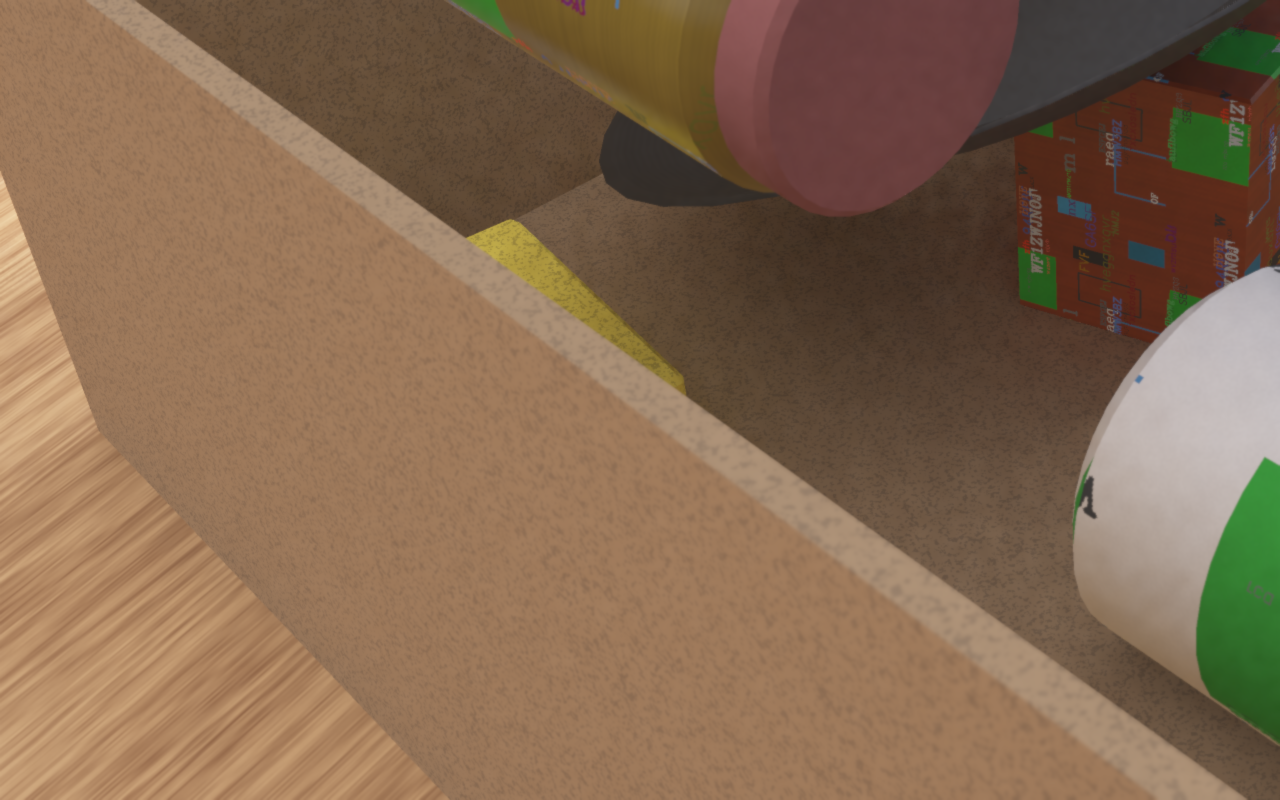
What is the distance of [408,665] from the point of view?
0.45 metres

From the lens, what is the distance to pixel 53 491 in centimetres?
57.3

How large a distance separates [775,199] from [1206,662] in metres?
0.25

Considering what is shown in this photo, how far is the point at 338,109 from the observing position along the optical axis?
584 mm

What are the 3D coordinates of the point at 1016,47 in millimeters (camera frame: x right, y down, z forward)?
(88, -82, 511)

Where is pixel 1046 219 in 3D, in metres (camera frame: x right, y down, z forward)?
(0.102, -0.045, 0.550)

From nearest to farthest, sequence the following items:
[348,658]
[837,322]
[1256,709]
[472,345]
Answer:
[472,345] → [1256,709] → [348,658] → [837,322]

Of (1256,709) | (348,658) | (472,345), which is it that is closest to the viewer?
(472,345)

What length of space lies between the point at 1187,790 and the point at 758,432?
1.051 feet

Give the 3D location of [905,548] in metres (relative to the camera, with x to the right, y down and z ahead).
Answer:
(0.062, 0.034, 0.507)

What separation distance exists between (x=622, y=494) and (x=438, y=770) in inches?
6.86

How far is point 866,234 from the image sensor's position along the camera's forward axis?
60.8 cm

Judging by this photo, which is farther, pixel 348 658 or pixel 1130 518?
pixel 348 658

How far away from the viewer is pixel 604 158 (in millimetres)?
541

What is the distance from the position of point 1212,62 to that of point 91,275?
0.27 metres

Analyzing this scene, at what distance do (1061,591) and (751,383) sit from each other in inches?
4.30

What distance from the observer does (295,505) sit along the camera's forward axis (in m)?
0.46

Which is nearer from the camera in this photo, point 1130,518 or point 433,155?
point 1130,518

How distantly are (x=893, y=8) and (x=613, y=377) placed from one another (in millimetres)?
127

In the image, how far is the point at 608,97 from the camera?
0.43m

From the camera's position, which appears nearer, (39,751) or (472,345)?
(472,345)

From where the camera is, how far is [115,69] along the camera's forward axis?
416 millimetres

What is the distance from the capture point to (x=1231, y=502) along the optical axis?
0.40m
